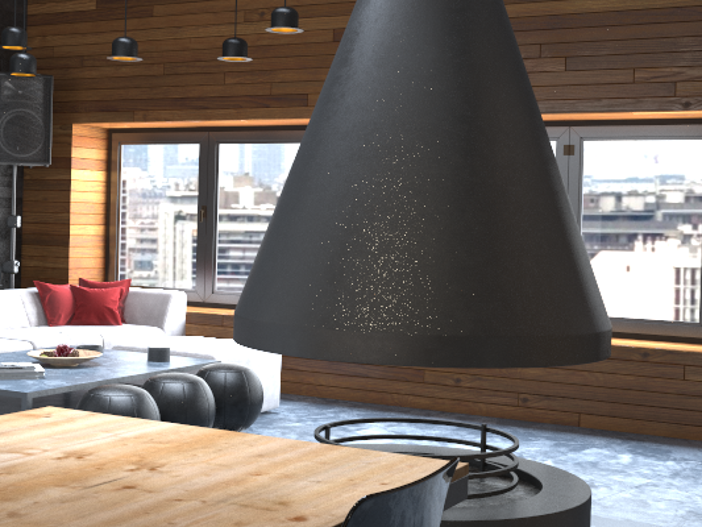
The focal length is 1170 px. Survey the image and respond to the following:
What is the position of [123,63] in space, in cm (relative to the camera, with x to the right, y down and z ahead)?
(-176, -154, 894)

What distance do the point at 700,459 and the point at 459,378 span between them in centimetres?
175

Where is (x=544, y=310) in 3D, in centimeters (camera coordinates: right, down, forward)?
(54, 13, 331)

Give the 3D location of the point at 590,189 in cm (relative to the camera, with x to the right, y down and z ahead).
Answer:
(158, -49, 781)

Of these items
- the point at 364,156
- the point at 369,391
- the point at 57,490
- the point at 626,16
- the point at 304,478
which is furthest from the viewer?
the point at 369,391

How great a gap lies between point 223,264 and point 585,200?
289cm

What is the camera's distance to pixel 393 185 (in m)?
3.34

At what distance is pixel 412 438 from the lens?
4117mm

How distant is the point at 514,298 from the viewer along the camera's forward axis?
327 centimetres

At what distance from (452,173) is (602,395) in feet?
14.2

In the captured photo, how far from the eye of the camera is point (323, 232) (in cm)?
338

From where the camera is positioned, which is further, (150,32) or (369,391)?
(150,32)

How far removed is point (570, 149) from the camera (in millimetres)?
7846

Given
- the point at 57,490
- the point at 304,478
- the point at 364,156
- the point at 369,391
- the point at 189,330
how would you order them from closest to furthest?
the point at 57,490 → the point at 304,478 → the point at 364,156 → the point at 369,391 → the point at 189,330

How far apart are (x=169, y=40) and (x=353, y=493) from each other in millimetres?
6988

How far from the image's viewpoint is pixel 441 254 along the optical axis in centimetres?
326

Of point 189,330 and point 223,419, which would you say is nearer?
point 223,419

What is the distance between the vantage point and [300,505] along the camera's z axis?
2.12 metres

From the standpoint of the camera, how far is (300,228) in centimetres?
345

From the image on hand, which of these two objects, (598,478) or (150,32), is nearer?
(598,478)

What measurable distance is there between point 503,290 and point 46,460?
1.40 metres

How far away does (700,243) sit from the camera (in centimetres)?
751

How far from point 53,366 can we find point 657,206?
13.0ft
